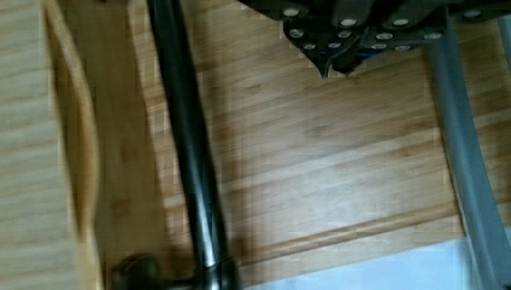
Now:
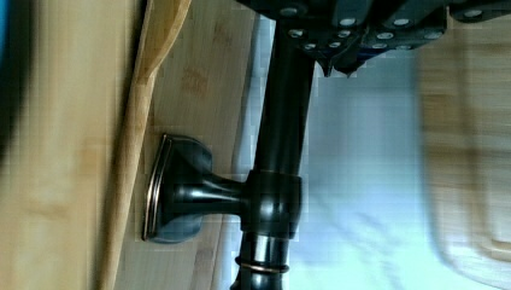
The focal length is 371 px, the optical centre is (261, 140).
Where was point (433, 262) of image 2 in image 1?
out of view
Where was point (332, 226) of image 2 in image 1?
out of view
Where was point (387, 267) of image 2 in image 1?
out of view
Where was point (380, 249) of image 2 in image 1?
out of view
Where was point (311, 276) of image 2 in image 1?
out of view
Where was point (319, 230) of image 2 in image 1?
out of view
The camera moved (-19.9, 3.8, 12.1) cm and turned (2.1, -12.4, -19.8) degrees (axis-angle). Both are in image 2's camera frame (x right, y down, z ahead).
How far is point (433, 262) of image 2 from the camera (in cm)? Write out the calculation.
Same point in image 1: out of view, so can't triangulate
Estimated depth: about 21.9 cm
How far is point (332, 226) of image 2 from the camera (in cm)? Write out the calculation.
Same point in image 1: out of view, so can't triangulate
Estimated depth: about 24.1 cm
